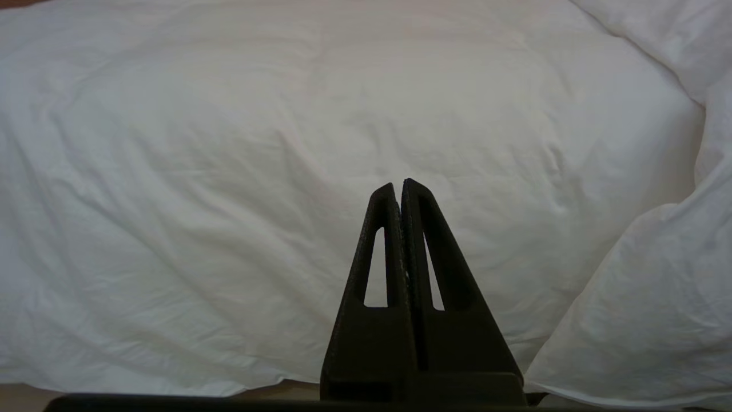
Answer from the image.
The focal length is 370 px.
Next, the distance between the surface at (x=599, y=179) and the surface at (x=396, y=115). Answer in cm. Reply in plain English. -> The direct distance between the surface at (x=599, y=179) and the surface at (x=396, y=115) works out to 24.0cm.
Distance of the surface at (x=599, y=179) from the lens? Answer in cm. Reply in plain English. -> In this image, the depth of the surface at (x=599, y=179) is roughly 42.1cm.
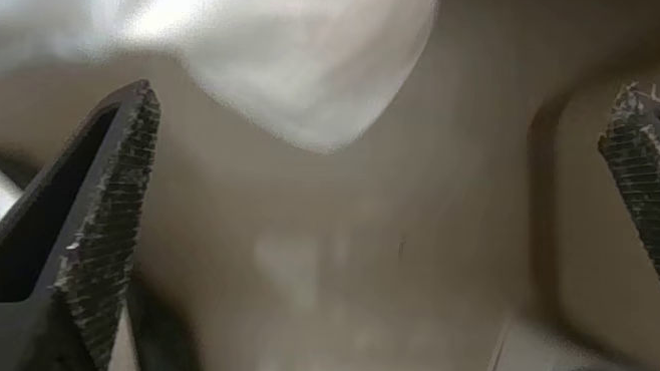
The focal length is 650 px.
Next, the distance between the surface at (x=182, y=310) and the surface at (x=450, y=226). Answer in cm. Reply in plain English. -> The direct distance between the surface at (x=182, y=310) and the surface at (x=450, y=226) works out to 30.2cm.
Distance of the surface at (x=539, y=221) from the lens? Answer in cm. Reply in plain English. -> In this image, the depth of the surface at (x=539, y=221) is roughly 74.7cm.
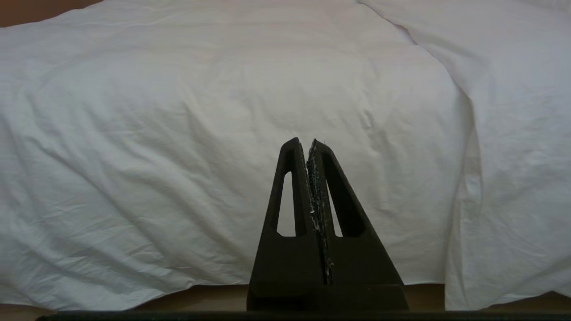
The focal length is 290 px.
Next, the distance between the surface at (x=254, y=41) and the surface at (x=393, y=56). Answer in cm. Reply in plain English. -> The direct distance between the surface at (x=254, y=41) and the surface at (x=393, y=56) works out to 31.2cm.
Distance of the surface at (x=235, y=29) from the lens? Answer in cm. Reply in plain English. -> In this image, the depth of the surface at (x=235, y=29) is roughly 76.9cm.
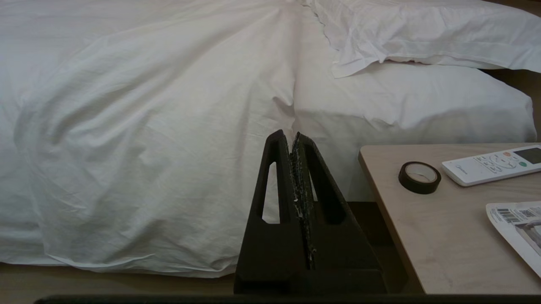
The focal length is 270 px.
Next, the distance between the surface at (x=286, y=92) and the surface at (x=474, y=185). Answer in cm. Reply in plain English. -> The direct distance between the surface at (x=286, y=92) and the surface at (x=474, y=185) works out to 31.8cm.
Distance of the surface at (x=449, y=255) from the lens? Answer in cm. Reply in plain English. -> In this image, the depth of the surface at (x=449, y=255) is roughly 31.4cm.
